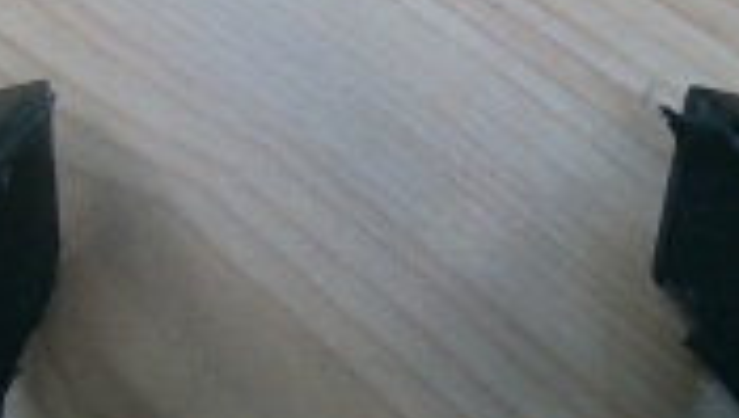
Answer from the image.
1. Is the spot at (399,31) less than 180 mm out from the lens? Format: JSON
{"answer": true}
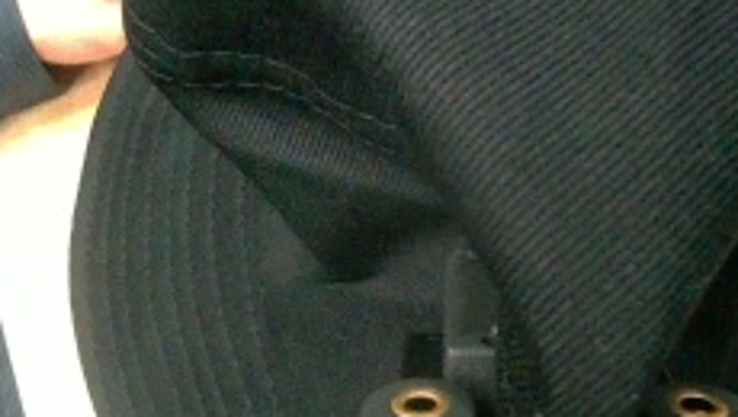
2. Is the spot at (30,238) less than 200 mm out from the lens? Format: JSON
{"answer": false}
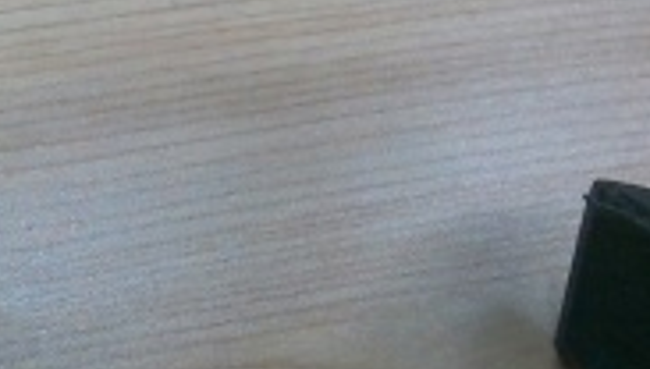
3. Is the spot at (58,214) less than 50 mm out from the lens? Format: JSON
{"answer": false}
